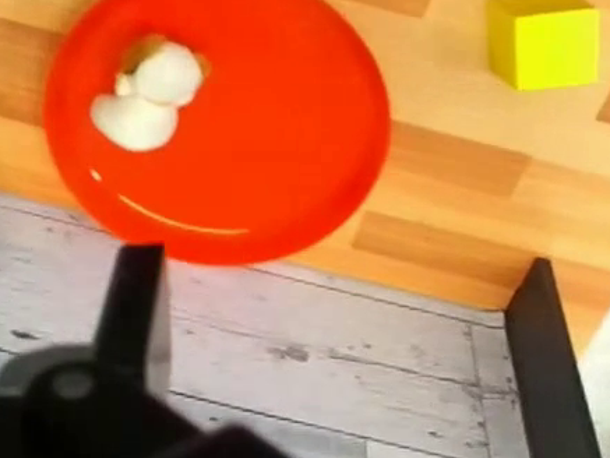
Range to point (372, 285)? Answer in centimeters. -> 63.4
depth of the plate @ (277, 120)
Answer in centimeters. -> 55.9
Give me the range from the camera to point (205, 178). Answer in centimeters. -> 57.8
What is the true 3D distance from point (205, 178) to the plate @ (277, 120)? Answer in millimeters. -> 55
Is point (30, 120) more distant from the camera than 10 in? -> Yes
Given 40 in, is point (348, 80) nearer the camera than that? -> Yes
